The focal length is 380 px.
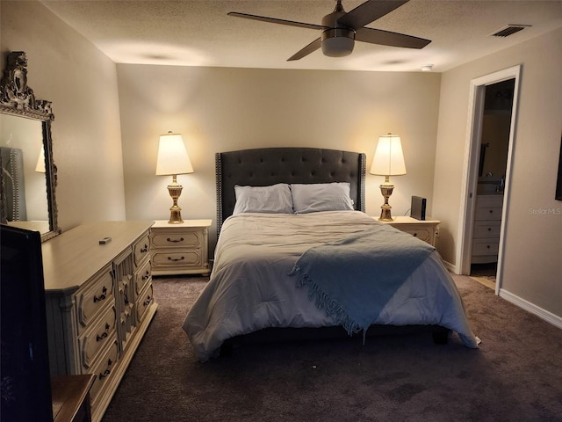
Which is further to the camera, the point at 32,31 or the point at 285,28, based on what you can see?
the point at 285,28

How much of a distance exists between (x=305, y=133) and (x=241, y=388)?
10.2ft

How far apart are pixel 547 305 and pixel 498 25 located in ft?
7.51

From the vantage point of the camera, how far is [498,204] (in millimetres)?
4301

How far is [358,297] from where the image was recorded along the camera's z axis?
7.96 ft

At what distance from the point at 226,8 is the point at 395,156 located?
256cm

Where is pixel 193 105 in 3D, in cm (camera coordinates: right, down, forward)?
(-100, -121, 432)

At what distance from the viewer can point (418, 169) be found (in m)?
4.80

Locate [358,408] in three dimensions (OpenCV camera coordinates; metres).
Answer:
(0.41, 1.05, 2.01)

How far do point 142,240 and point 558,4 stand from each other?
11.0 feet

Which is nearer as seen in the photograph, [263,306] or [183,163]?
[263,306]

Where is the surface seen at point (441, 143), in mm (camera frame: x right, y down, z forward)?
(1986, -833, 4656)

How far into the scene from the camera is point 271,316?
2383mm

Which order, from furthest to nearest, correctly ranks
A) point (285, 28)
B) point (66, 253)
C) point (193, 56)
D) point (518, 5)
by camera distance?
point (193, 56) > point (285, 28) > point (518, 5) > point (66, 253)

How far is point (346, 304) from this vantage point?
2.41 meters

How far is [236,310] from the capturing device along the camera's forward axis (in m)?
2.37

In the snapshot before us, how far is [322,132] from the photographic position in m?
4.57

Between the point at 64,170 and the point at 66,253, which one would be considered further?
the point at 64,170

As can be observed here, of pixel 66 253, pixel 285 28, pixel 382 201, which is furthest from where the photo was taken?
pixel 382 201

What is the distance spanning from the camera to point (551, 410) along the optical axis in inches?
78.4

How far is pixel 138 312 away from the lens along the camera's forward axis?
2.72 m

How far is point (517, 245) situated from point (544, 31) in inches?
71.5

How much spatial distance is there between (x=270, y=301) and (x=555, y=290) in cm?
237
